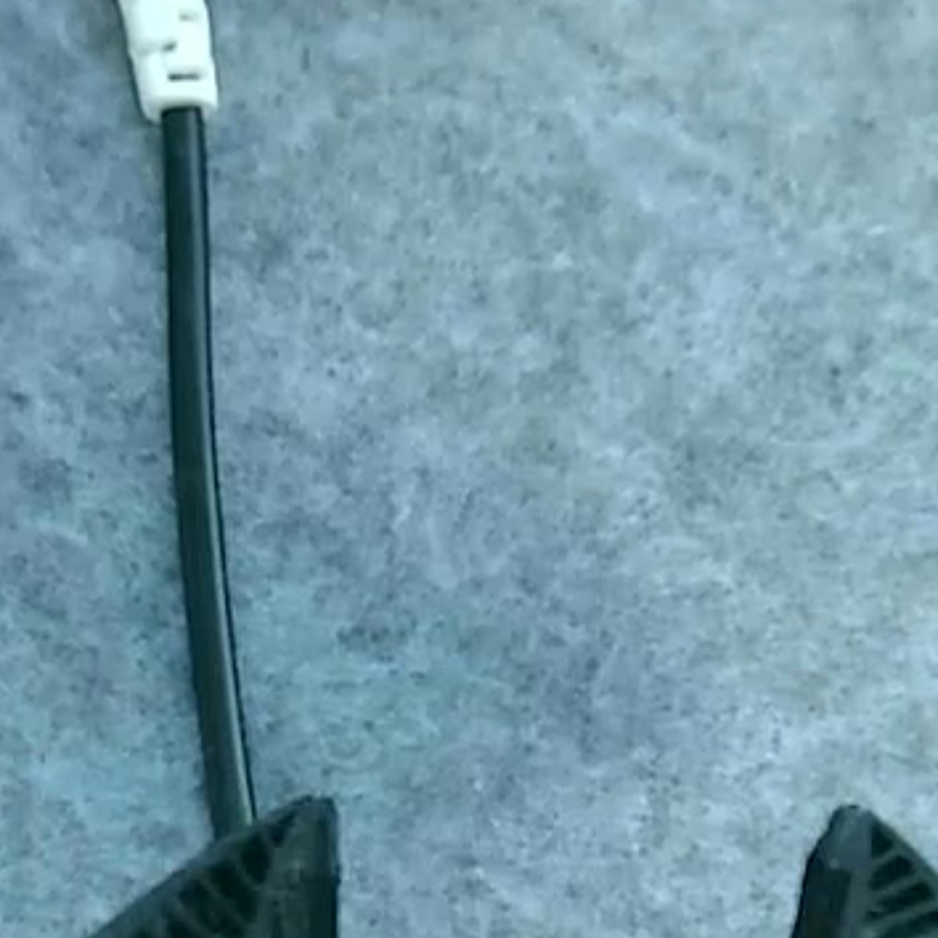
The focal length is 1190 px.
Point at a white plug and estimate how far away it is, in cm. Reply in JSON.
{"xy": [170, 46], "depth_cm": 15.4}
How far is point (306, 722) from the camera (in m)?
0.15
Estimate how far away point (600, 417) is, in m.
0.15
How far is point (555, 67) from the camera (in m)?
0.16
